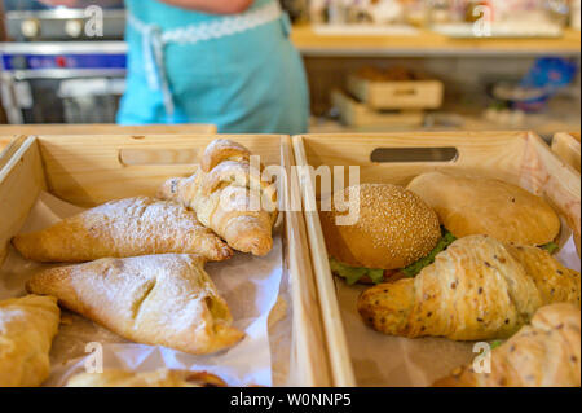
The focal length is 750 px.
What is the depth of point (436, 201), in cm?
59.4
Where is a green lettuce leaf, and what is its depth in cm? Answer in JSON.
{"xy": [379, 273], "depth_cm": 56.0}
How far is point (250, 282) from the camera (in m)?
0.540
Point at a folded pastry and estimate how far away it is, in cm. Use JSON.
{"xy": [146, 301], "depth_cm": 49.2}
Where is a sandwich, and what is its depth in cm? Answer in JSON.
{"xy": [489, 209], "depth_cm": 57.3}
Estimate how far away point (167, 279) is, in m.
0.498
